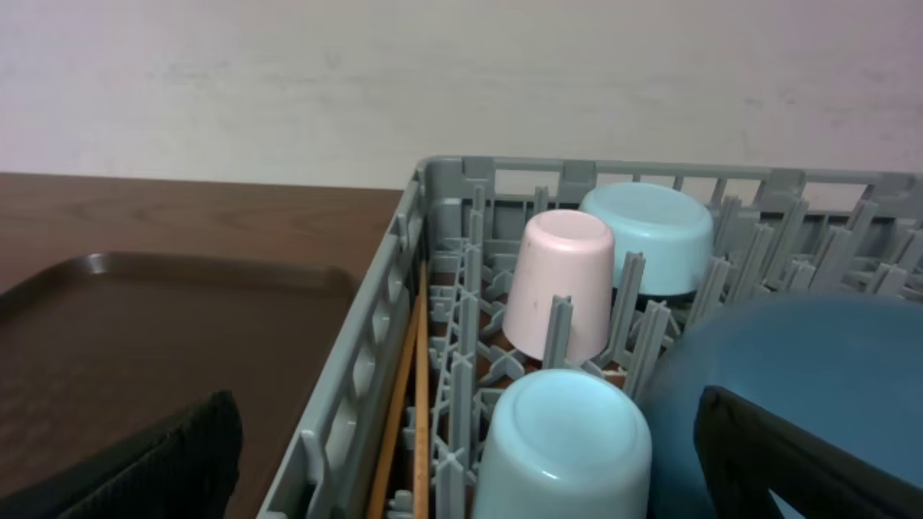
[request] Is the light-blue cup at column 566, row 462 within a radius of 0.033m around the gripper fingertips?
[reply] no
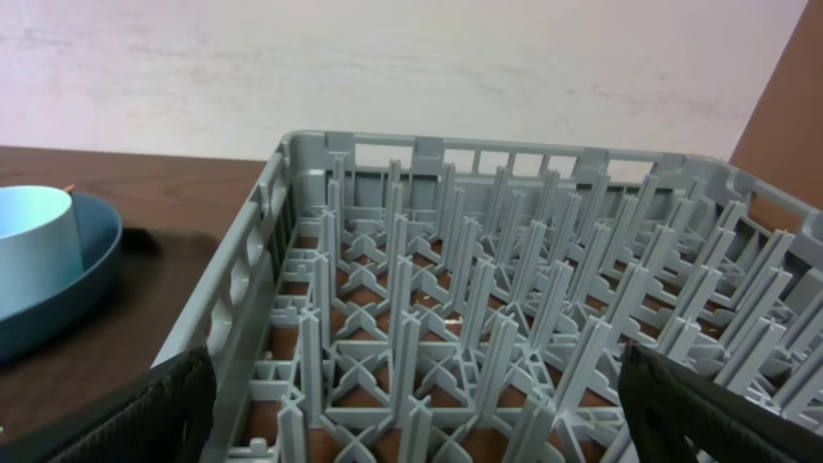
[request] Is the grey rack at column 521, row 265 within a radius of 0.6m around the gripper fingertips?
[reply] yes
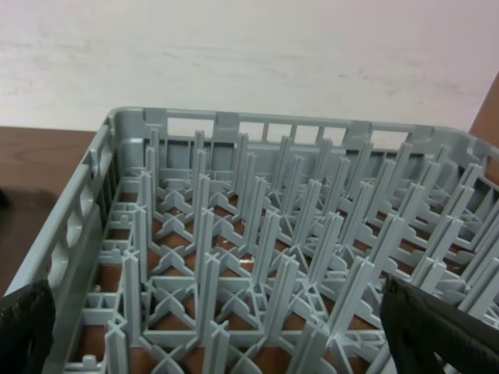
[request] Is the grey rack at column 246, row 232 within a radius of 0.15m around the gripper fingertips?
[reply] no
